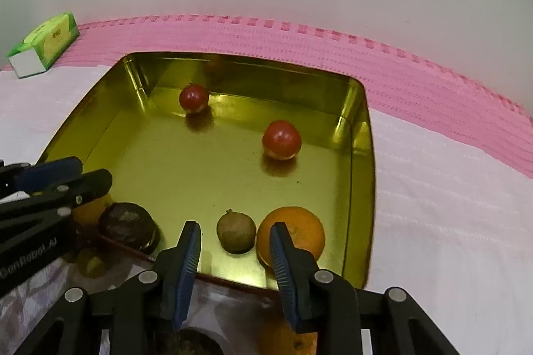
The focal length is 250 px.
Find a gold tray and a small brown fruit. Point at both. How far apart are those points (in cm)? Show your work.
Gold tray: pixel (364, 173), depth ≈ 15.4 cm
Small brown fruit: pixel (235, 231), depth ≈ 15.1 cm
Difference across the image ≈ 9.3 cm
Depth difference = 15.4 − 15.1 = 0.3 cm
Straight-line distance = √(difference across the image² + depth difference²) = √(9.3² + 0.3²) = 9.3 cm
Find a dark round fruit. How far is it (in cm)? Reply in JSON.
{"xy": [127, 225], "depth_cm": 15.2}
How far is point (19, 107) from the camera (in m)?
0.29
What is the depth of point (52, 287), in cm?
14.8
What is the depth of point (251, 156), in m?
0.21
